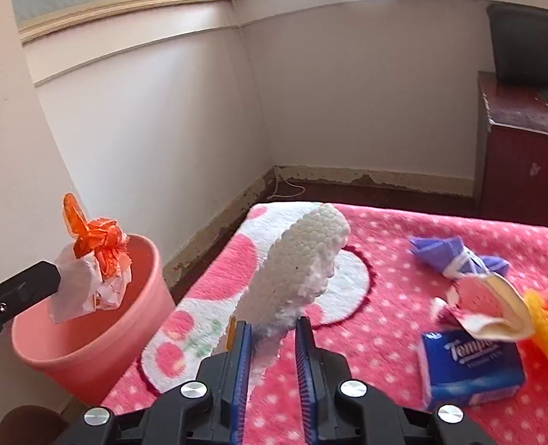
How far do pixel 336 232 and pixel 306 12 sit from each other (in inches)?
50.76

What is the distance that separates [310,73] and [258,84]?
26.8cm

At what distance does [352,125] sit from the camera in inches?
51.59

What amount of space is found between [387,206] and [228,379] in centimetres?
128.5

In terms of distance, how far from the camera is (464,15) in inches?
31.50

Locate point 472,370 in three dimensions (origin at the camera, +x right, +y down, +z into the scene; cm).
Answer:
(13.2, 9.5, 16.5)

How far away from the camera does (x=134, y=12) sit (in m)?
0.79

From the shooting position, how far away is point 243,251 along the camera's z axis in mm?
354

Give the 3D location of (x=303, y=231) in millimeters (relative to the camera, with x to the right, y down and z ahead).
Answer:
(11, 3, 120)

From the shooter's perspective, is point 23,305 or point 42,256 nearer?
point 23,305

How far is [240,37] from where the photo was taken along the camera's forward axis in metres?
1.28

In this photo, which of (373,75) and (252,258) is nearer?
(252,258)

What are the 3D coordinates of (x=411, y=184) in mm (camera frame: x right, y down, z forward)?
(607, -174, 1324)

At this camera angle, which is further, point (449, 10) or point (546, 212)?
point (449, 10)

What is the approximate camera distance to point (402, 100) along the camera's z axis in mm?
1131

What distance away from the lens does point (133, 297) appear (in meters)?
0.45

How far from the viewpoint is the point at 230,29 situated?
1.22 meters

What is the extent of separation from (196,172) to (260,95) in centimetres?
52.1

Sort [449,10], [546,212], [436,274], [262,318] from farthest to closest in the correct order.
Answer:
[449,10] → [546,212] → [436,274] → [262,318]

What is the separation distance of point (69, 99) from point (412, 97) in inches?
46.38

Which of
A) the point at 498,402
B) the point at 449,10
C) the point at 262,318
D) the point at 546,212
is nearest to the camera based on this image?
the point at 262,318

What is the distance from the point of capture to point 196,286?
32.0 cm

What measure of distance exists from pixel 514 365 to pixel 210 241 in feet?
3.98
